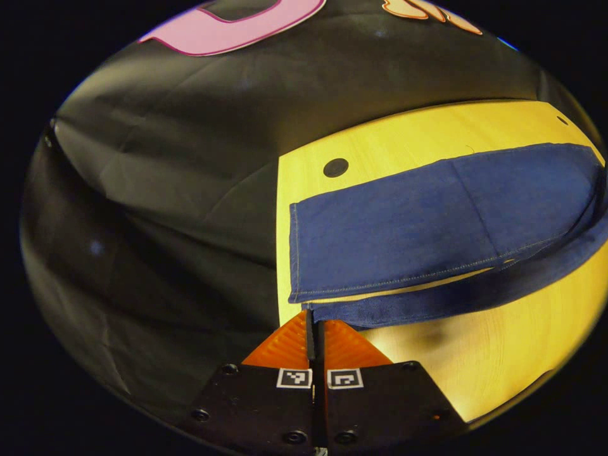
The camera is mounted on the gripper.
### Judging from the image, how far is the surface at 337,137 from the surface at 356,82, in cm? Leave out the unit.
16.8

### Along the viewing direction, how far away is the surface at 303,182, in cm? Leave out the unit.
41.6

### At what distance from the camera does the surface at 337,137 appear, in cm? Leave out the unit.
44.0

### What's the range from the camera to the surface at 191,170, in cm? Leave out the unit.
45.9

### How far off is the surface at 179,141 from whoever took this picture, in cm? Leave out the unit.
37.1

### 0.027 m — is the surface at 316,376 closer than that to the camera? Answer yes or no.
no

